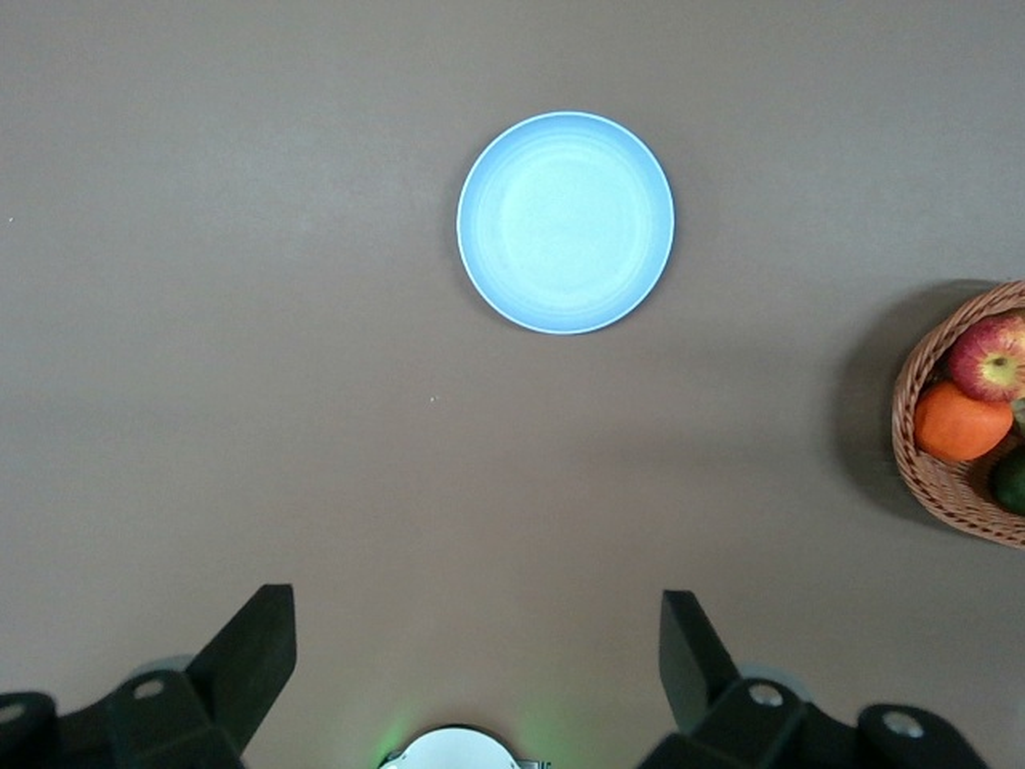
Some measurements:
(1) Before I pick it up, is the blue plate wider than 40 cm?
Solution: no
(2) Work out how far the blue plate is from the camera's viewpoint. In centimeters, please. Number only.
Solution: 58.6
